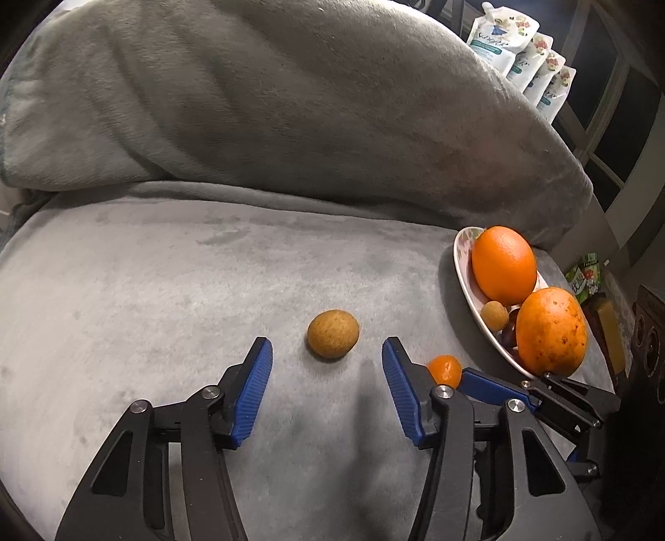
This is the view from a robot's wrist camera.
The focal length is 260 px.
### I want the depth gap: how far behind the surface at x=246, y=464 is the surface at x=217, y=132?
[A] 8.9 cm [B] 6.2 cm
B

### I want the depth gap: how far behind the surface at x=391, y=94 is the surface at x=498, y=302?
[A] 3.9 cm [B] 2.4 cm [C] 6.6 cm
A

### I want the depth gap: how far behind the surface at x=291, y=462 is the surface at x=449, y=332?
[A] 16.6 cm [B] 8.0 cm
B

### What's the depth to the surface at x=139, y=328?
[A] 22.9 cm [B] 46.7 cm [C] 11.3 cm
C

### Could you work out the distance between the surface at x=391, y=94 and the surface at x=449, y=332?
[A] 12.0 cm [B] 18.4 cm [C] 7.9 cm
B

